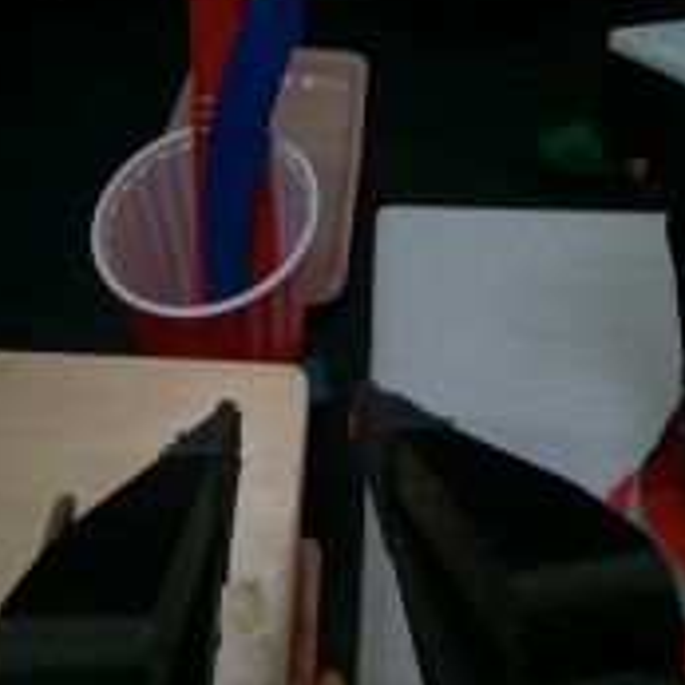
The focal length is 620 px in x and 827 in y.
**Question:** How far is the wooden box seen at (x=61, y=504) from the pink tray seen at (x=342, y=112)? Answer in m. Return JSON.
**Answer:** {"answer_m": 0.33}

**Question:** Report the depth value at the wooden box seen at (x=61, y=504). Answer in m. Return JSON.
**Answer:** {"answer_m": 0.19}

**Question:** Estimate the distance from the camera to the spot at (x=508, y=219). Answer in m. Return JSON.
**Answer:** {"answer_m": 0.40}

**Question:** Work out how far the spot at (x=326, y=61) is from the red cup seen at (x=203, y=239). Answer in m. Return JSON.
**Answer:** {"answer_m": 0.25}

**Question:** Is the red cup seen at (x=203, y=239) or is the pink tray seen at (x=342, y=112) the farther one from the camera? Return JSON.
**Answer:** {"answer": "pink tray"}

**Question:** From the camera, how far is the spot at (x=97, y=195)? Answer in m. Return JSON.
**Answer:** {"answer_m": 0.43}

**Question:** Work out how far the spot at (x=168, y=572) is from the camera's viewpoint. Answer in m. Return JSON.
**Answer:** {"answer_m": 0.08}

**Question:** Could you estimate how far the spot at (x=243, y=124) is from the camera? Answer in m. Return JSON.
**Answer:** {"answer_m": 0.27}

